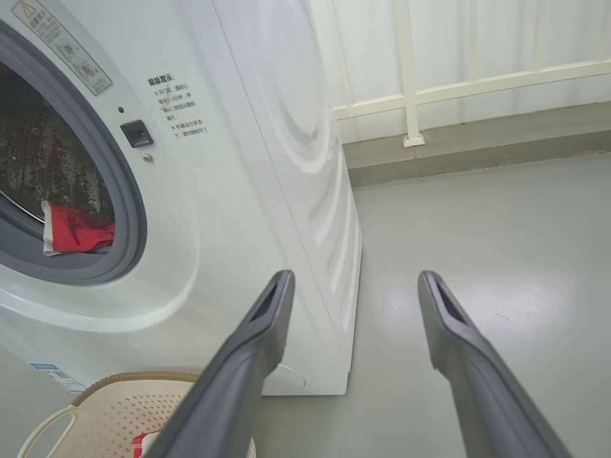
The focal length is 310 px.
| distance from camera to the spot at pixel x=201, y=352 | 18.8 inches |
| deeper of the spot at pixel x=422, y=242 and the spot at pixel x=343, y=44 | The spot at pixel x=343, y=44 |
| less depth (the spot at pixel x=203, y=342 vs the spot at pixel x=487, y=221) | The spot at pixel x=203, y=342 |
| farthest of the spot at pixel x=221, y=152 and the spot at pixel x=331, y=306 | The spot at pixel x=331, y=306 |
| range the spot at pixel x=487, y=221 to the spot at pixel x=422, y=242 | 7.4 inches |
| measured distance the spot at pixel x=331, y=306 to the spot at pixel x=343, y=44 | 39.9 inches |
